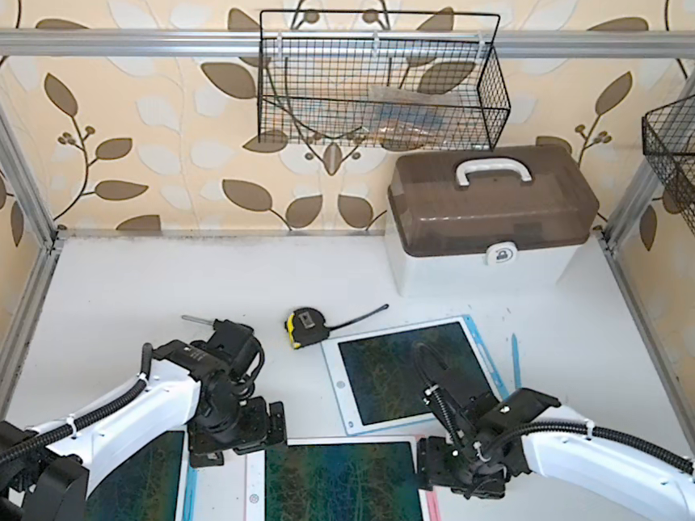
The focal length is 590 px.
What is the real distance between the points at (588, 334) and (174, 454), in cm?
75.5
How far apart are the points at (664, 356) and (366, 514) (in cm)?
66.1
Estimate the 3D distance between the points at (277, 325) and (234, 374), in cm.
34.3
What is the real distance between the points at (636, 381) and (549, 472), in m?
0.541
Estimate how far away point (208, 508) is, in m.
0.886
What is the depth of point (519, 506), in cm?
87.6
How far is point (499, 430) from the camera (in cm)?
61.7
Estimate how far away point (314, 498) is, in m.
0.887
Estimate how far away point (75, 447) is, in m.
0.492
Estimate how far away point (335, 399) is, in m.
0.993
